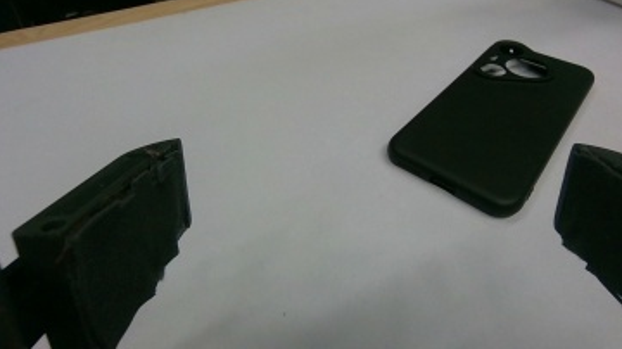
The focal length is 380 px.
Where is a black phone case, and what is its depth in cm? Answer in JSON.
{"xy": [476, 145], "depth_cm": 21.0}
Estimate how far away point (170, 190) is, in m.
0.082
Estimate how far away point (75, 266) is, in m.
0.056
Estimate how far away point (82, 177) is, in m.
0.205
